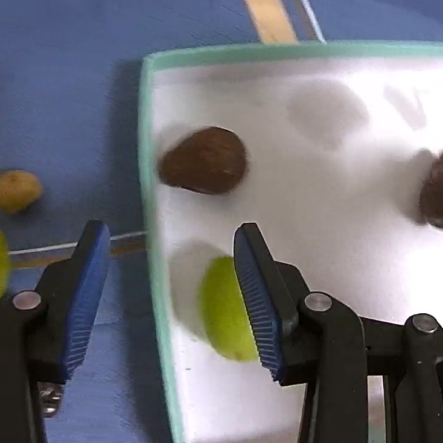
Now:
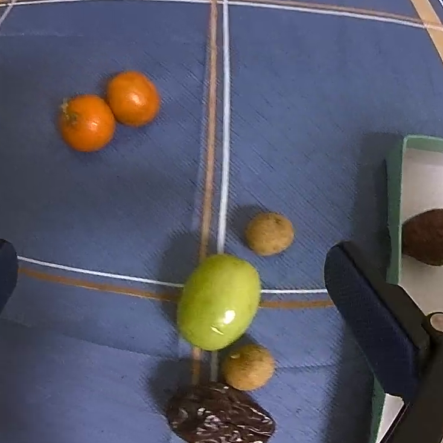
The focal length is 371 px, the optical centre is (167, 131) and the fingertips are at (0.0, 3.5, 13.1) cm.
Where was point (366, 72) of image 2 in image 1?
[126, 3]
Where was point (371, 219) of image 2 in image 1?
[130, 155]
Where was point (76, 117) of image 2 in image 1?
out of view
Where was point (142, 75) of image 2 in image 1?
out of view
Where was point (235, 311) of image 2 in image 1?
out of view
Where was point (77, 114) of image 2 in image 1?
out of view
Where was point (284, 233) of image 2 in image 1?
[22, 189]
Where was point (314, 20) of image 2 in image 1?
out of view
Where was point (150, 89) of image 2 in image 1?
out of view
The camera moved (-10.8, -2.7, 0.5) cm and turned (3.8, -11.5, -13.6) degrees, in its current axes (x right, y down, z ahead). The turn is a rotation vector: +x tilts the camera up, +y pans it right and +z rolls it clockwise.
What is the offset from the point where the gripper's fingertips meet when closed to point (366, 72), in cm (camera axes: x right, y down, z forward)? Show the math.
Same point in image 1: (126, 3)
Lens distortion: too large to triangulate
Depth by eye ≈ 25.0 cm
Right of the camera ≈ 15.1 cm
Down from the camera ≈ -4.5 cm
From the fingertips = (right, down, depth) - fingertips = (15.1, -4.5, 25.0) - (0.0, 3.5, 13.1) = (15.1, -8.0, 11.9) cm
Would closing now pinch that exact spot? no
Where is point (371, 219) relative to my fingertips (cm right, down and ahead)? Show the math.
Same point in image 1: (130, 155)
Lens distortion: too large to triangulate
Depth by eye ≈ 20.1 cm
Right of the camera ≈ 12.7 cm
Down from the camera ≈ 5.5 cm
From the fingertips = (right, down, depth) - fingertips = (12.7, 5.5, 20.1) - (0.0, 3.5, 13.1) = (12.7, 2.0, 7.0) cm
Would closing now pinch that exact spot? no
